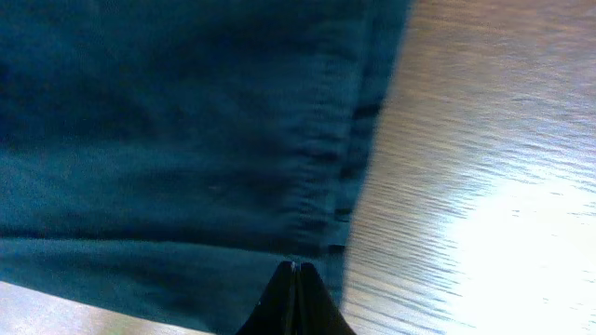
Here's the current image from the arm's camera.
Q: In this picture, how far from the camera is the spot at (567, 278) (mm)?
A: 114 mm
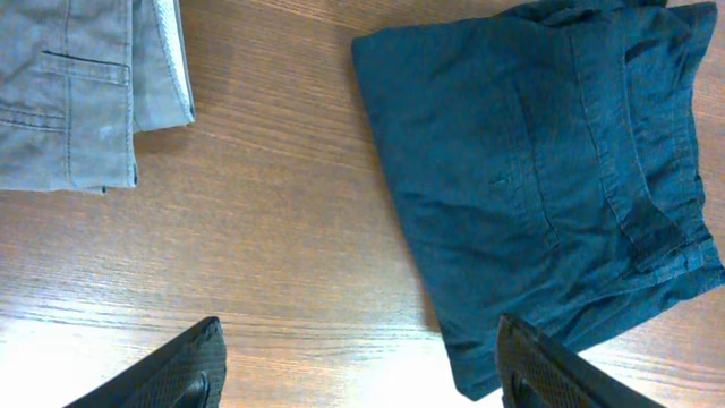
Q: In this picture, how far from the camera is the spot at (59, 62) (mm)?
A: 217 mm
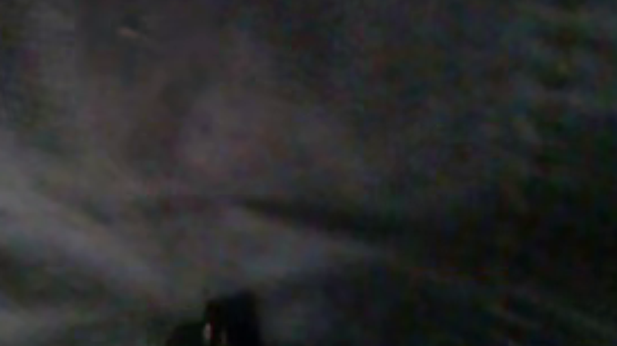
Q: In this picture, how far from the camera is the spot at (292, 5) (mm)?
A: 102 mm
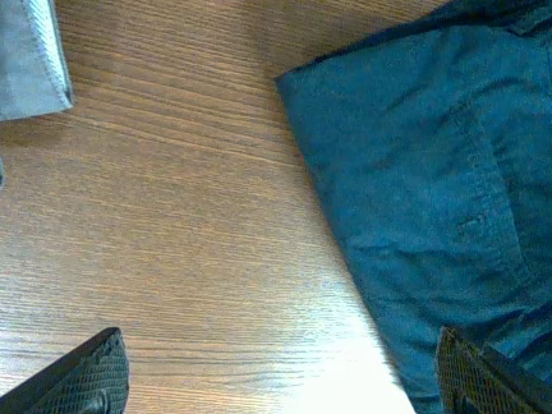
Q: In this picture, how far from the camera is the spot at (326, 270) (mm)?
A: 302 mm
